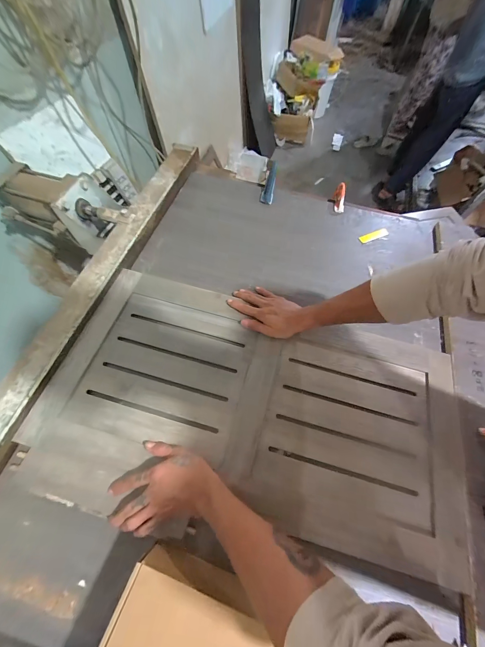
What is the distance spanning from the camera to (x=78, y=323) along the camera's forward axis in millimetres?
512

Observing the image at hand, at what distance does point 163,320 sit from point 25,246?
25.91 inches

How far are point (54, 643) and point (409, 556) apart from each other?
51.6cm

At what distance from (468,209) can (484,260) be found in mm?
1429

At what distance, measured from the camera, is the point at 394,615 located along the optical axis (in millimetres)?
181

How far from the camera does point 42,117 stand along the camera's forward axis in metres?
0.77

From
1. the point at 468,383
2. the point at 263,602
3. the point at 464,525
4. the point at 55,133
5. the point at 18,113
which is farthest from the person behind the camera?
the point at 55,133

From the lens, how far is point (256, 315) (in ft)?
1.70

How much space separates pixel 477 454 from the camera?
0.41 metres

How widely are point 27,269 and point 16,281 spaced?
0.06 metres

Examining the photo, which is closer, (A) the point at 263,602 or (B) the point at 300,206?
(A) the point at 263,602

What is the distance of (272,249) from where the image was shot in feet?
2.17

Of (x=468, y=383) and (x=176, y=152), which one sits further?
(x=176, y=152)

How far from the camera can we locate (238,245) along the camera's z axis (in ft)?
2.25

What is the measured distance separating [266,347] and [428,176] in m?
2.63

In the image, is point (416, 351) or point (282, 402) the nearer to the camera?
point (282, 402)

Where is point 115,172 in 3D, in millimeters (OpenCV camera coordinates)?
(-461, -545, 939)

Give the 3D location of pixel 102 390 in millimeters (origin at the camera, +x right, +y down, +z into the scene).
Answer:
(-265, 130, 467)

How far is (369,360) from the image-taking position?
498 mm

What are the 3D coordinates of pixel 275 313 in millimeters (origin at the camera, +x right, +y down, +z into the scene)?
(69, -18, 502)

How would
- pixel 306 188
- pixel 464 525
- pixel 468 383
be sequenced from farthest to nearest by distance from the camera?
pixel 306 188 → pixel 468 383 → pixel 464 525

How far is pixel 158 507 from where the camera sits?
0.35 meters

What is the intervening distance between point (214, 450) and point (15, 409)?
1.201ft
